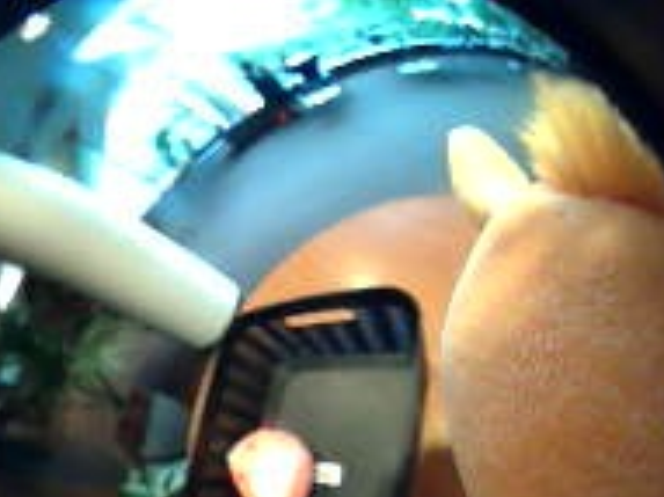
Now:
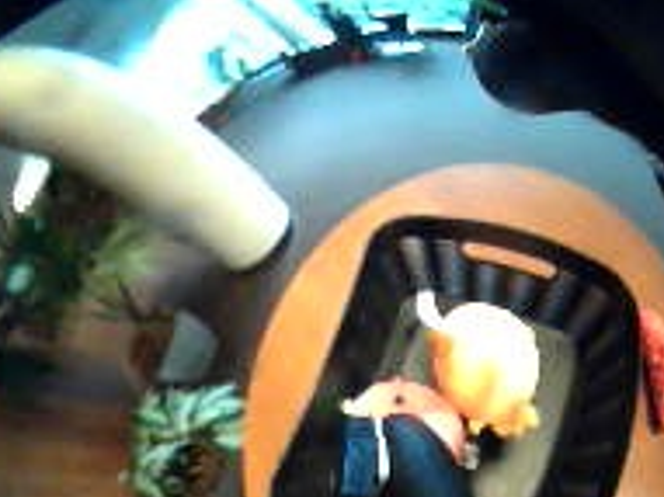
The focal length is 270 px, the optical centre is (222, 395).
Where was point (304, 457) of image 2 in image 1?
[196, 493]
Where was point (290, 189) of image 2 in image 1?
[236, 269]
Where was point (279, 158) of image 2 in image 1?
[223, 240]
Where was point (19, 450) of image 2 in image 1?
out of view
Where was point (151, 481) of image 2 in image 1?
out of view
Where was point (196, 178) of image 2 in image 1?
[148, 276]
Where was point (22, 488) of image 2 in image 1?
out of view
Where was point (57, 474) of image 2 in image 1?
out of view
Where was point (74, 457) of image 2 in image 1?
out of view
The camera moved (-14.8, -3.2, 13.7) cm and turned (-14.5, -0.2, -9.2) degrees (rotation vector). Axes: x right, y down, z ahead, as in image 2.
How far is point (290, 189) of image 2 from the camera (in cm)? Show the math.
In image 1: (236, 269)
Lens distortion: too large to triangulate
Depth by eye ≈ 161.0 cm
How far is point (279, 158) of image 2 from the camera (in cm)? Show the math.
In image 1: (223, 240)
Lens distortion: too large to triangulate
Depth by eye ≈ 174.7 cm
